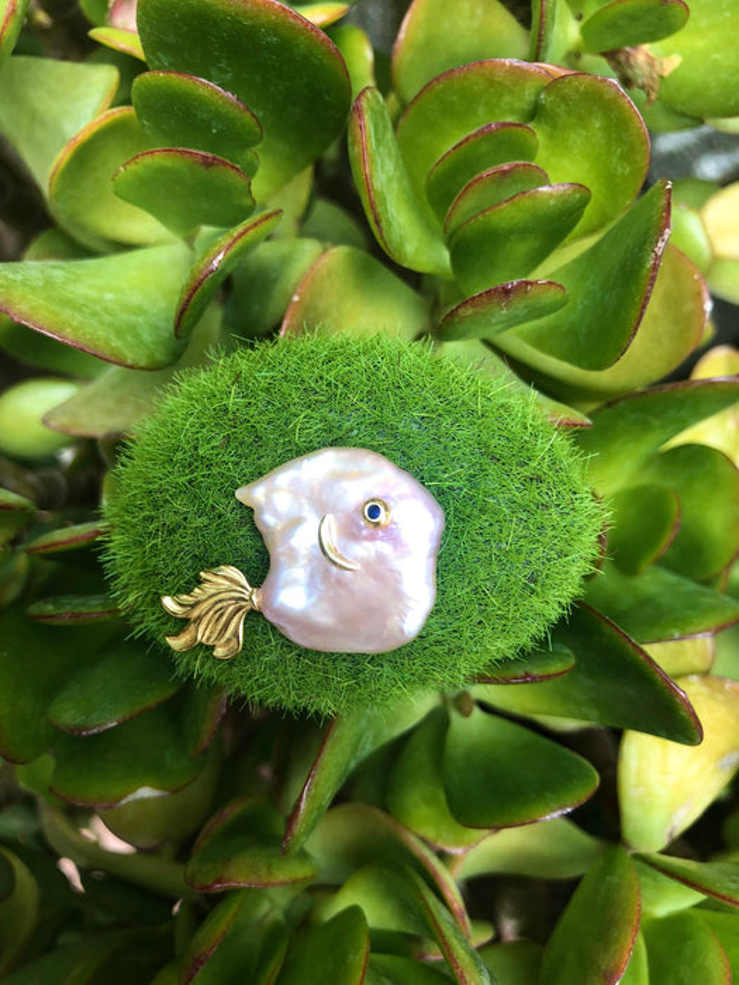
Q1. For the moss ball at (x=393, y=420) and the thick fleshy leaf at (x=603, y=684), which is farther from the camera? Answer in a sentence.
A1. Between the moss ball at (x=393, y=420) and the thick fleshy leaf at (x=603, y=684), the object deeper in the scene is the thick fleshy leaf.

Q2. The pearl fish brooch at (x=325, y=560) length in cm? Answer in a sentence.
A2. Lengthwise, the pearl fish brooch at (x=325, y=560) comes in at around 4.9 centimeters.

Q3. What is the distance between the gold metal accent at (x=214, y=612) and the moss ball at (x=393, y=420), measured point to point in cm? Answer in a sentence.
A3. The segment joining the gold metal accent at (x=214, y=612) and the moss ball at (x=393, y=420) has a length of 4.4 centimeters.

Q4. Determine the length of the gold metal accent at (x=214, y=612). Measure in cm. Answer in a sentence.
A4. The real-world length of the gold metal accent at (x=214, y=612) comes to approximately 1.7 centimeters.

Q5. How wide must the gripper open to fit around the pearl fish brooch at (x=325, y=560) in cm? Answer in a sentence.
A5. Width-wise, the pearl fish brooch at (x=325, y=560) comes in at 3.3 centimeters.

